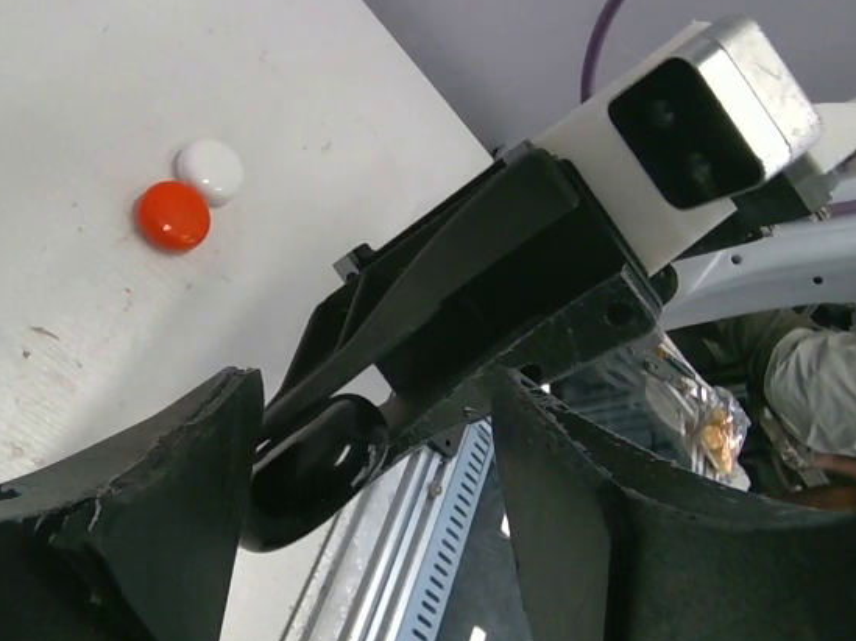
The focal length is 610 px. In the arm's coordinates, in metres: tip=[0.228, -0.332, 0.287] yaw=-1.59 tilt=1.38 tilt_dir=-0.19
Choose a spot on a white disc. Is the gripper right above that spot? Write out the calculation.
White disc: at (209, 166)
Spot straight below the gripper: (306, 404)
Offset right in the picture ≈ 0.043 m, ignoring height (the point only appears left of the landing spot because of the viewpoint)
Offset up in the picture ≈ 0.228 m
Picture right, in the arm's axes = (cos(yaw), sin(yaw)) = (cos(-1.59), sin(-1.59)) = (-0.019, -1.000)
Picture up, in the arm's axes = (-sin(yaw), cos(yaw)) = (1.000, -0.019)
Move = offset right × picture right + offset up × picture up = 0.043 × (-0.019, -1.000) + 0.228 × (1.000, -0.019) = (0.227, -0.047) m
Goal = tip + move = (0.228, -0.332) + (0.227, -0.047) = (0.455, -0.379) m
Distance to move = √(0.227² + (-0.047)²) = 0.232 m
Lined up (within 0.02 m)? 0.232 ≥ 0.02, so no
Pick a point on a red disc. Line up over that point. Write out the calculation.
Red disc: at (172, 212)
Spot straight below the gripper: (306, 404)
Offset right in the picture ≈ 0.023 m, ignoring height (the point only appears left of the landing spot because of the viewpoint)
Offset up in the picture ≈ 0.180 m
Picture right, in the arm's axes = (cos(yaw), sin(yaw)) = (cos(-1.59), sin(-1.59)) = (-0.019, -1.000)
Picture up, in the arm's axes = (-sin(yaw), cos(yaw)) = (1.000, -0.019)
Move = offset right × picture right + offset up × picture up = 0.023 × (-0.019, -1.000) + 0.180 × (1.000, -0.019) = (0.180, -0.026) m
Goal = tip + move = (0.228, -0.332) + (0.180, -0.026) = (0.408, -0.358) m
Distance to move = √(0.180² + (-0.026)²) = 0.182 m
Lined up before the move (within 0.02 m)? 0.182 ≥ 0.02, so no
